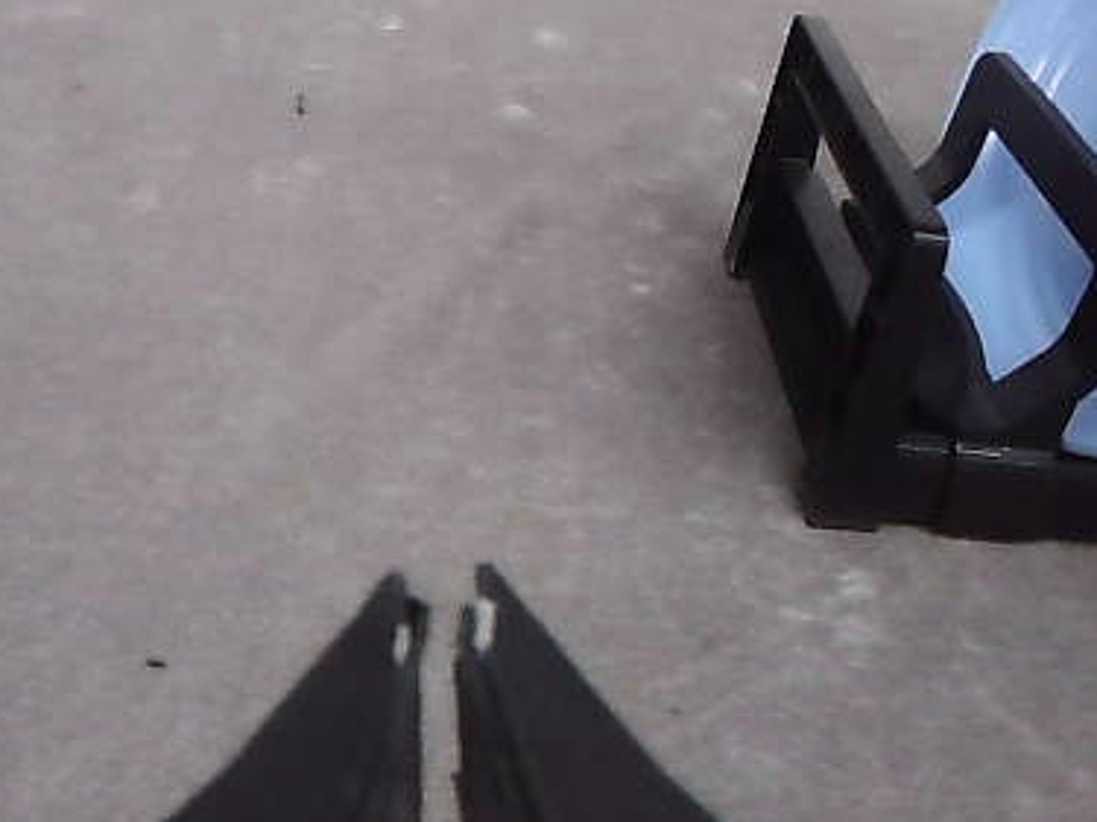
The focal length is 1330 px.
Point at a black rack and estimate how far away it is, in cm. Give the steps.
Position in the image: (914, 440)
Opposite edges: (1020, 540), (1058, 112)
Span in the image = √((1058 - 1020)² + (540 - 112)²) = 430 px
Actual span ≈ 10.5 cm
Distance = focal length · actual span / span in the image = 1330 · 10.5 / 430 = 32.5 cm
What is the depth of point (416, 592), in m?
0.118
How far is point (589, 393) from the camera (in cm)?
34.4
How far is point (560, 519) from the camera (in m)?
0.302
